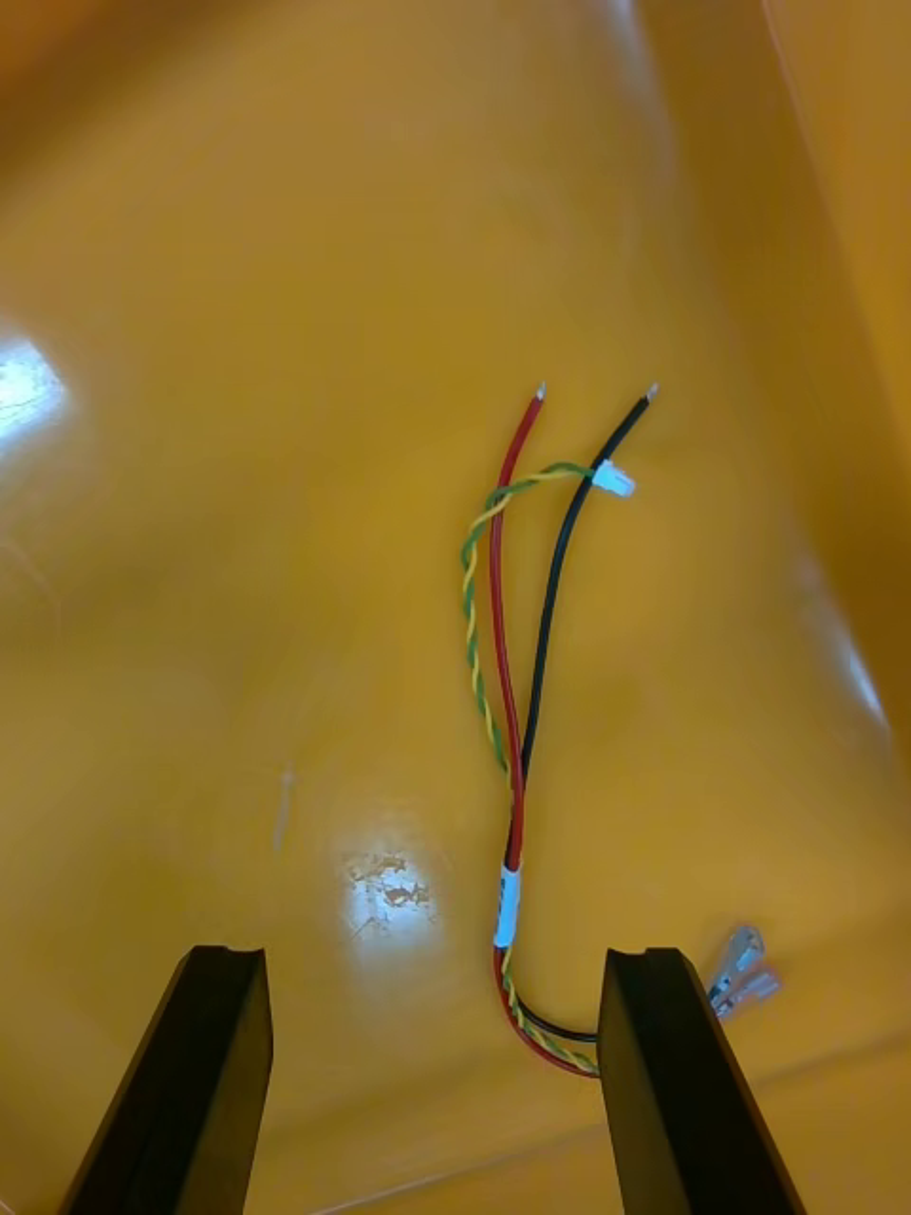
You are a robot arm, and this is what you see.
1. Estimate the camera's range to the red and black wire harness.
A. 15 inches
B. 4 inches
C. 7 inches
C.
